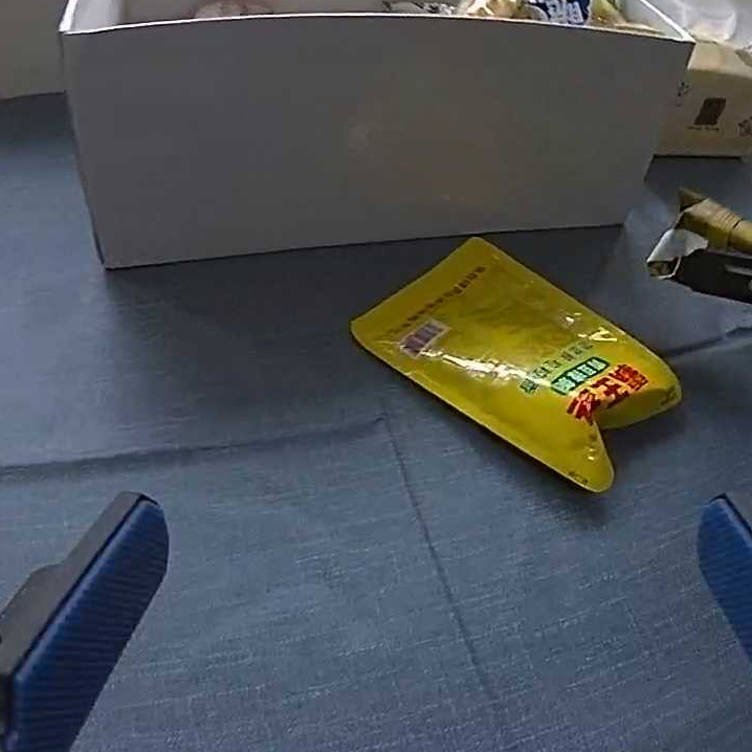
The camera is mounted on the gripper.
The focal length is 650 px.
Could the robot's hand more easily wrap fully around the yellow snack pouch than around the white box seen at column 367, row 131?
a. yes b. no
a
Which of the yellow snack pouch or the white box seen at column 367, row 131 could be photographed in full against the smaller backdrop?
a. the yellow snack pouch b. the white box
a
